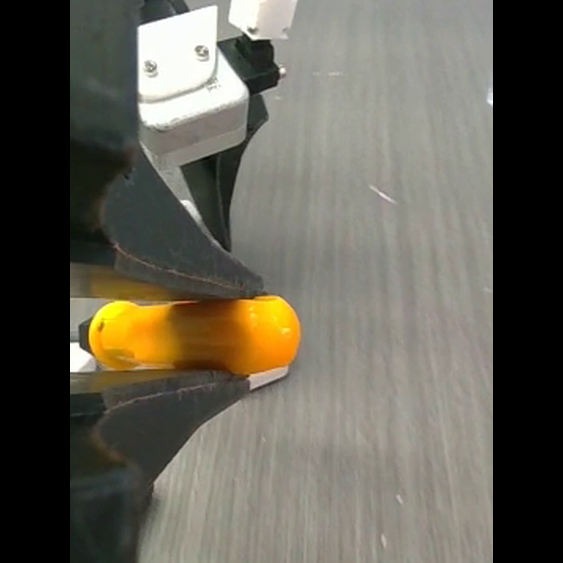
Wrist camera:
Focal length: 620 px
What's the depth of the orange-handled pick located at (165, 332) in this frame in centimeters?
Its depth is about 13.9cm.
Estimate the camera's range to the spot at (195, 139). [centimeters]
About 23.3cm.
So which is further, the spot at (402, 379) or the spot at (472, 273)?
My answer is the spot at (472, 273).
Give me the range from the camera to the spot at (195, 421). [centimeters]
10.0cm, roughly.
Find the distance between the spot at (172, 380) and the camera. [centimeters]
That's 9.1cm.
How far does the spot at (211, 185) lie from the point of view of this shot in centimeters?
33.7cm, roughly.
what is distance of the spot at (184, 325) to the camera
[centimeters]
13.4cm from the camera.
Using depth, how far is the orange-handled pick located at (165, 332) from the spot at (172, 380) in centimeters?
About 4.9cm.
